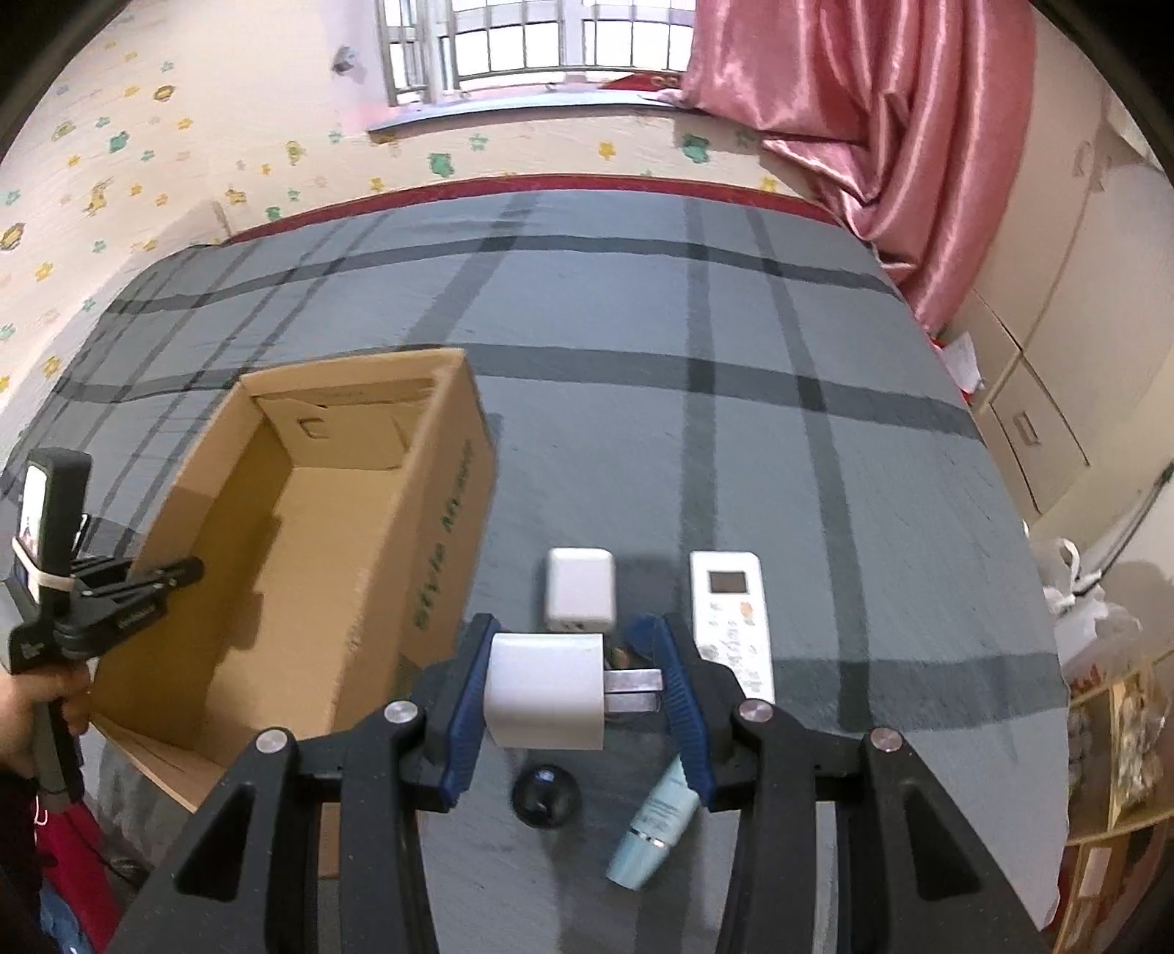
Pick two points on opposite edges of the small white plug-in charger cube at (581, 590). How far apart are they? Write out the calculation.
Physical span ≈ 4.3 cm
Edges: (546, 590), (614, 590)
Span in the image = 614 − 546 = 68 px
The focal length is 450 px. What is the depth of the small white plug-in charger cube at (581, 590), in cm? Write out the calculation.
Depth = focal length × physical span / span in the image = 450 × 4.3 / 68 = 28.5 cm
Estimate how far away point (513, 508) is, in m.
0.338
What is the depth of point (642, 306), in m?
0.494
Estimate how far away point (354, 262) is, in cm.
63.0
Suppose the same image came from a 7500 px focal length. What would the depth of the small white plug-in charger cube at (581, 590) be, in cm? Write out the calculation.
Depth = focal length × physical span / span in the image = 7500 × 4.3 / 68 = 474.3 cm
